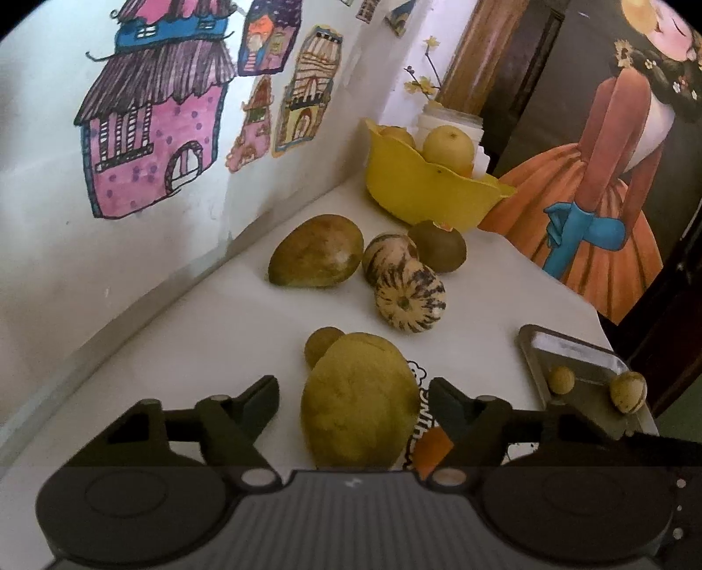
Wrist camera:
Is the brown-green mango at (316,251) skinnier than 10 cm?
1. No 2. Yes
2
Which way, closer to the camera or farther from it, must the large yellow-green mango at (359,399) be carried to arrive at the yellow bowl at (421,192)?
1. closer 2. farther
2
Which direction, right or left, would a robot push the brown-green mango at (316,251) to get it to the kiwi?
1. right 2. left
1
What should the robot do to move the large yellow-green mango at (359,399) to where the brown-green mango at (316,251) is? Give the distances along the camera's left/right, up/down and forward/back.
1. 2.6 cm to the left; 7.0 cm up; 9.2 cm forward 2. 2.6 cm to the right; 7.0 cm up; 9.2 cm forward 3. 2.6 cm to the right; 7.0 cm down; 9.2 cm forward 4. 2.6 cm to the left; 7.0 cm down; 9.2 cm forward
1
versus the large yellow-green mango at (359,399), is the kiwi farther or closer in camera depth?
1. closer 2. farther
2
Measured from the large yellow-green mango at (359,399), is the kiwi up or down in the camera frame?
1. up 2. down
1
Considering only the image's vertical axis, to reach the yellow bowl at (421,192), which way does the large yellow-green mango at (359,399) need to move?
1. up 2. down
1
